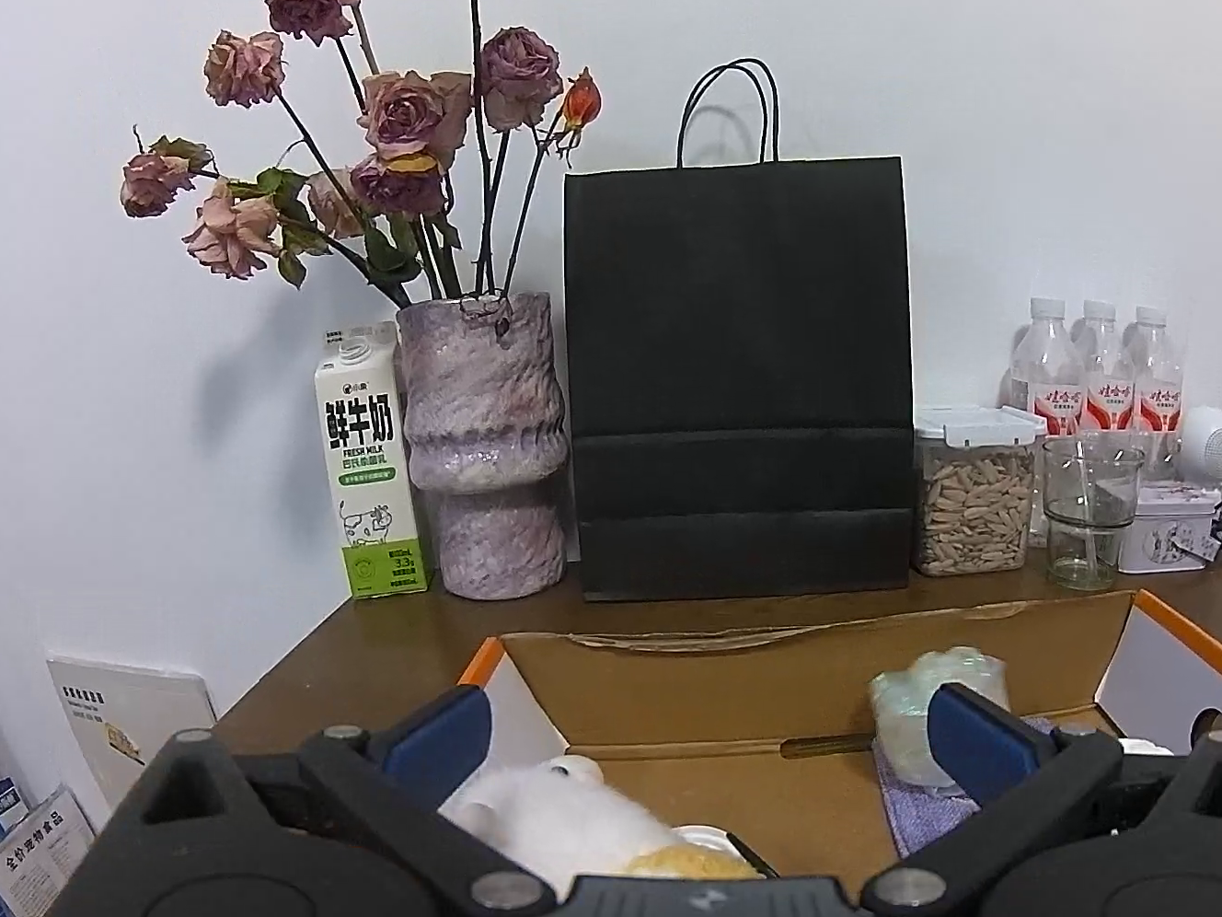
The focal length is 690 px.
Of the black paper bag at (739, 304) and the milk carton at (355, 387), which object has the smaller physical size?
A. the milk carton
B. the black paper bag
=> A.
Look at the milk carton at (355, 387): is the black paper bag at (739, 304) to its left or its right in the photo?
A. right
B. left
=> A.
